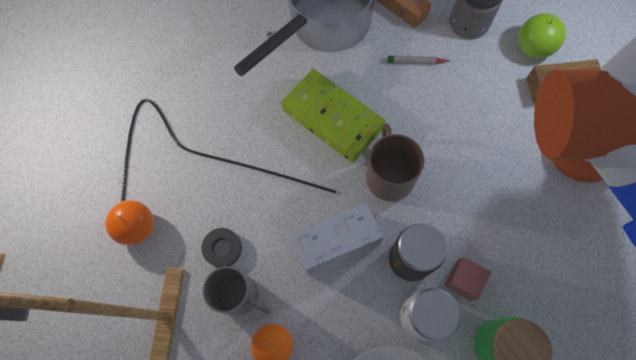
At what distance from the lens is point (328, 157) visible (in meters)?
0.866

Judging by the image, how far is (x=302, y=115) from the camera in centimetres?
85.4

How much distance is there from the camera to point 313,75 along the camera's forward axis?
2.885 ft

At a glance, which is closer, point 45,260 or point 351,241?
point 351,241

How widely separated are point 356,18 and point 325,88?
0.452 feet

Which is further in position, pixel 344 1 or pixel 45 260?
pixel 344 1

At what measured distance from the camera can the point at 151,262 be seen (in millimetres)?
818

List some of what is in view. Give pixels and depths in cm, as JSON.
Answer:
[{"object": "jar", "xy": [418, 252], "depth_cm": 68.2}, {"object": "box", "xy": [333, 115], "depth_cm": 85.2}, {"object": "can", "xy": [430, 315], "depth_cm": 66.6}]

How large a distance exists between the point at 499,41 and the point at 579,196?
33.7 centimetres

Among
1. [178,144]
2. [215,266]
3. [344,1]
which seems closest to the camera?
[215,266]

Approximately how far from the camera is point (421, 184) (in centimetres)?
84.2

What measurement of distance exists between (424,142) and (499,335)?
0.361 meters

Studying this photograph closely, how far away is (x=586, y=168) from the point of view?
803mm

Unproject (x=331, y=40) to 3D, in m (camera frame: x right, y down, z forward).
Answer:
(0.027, -0.268, 0.899)

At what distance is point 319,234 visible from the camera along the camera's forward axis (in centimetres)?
75.1

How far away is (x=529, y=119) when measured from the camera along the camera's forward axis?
87.4 centimetres

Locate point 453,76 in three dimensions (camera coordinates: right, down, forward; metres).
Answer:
(0.264, -0.202, 0.909)

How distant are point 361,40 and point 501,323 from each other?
0.586m
